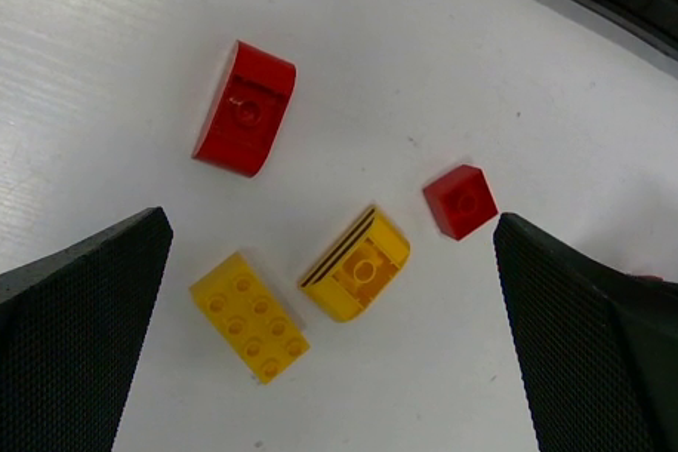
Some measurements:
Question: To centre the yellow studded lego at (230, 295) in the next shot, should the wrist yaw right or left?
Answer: Left

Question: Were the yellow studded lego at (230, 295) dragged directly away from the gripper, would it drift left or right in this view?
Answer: Left

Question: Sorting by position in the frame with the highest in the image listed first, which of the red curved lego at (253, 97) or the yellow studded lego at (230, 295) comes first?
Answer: The red curved lego

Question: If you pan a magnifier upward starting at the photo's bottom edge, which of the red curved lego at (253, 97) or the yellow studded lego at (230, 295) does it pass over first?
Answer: The yellow studded lego

